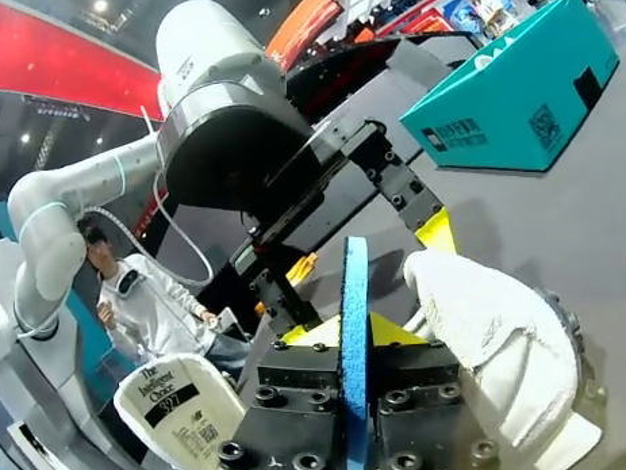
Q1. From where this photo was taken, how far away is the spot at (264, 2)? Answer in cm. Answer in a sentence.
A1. The depth is 459 cm.

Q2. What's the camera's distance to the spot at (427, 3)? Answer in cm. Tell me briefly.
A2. 486 cm from the camera.

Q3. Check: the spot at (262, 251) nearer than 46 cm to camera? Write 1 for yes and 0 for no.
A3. 1

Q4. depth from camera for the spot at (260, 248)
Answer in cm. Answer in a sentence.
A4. That's 19 cm.

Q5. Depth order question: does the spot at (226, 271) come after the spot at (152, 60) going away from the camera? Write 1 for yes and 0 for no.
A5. 0

